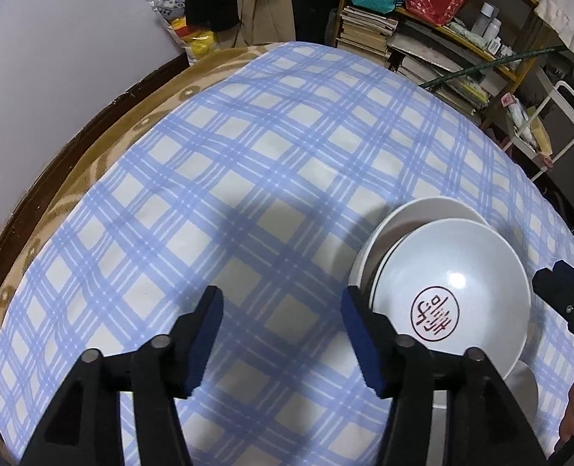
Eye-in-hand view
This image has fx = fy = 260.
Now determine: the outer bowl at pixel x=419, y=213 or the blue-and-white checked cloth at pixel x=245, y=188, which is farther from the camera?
I think the blue-and-white checked cloth.
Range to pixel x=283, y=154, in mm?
Roughly 226 mm.
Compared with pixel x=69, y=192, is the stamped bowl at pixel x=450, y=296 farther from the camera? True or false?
false
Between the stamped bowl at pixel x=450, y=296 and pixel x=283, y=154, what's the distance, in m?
That's roughly 0.185 m.
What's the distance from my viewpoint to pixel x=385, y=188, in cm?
The camera is 22.2 cm from pixel x=385, y=188.
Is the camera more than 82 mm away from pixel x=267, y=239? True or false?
true
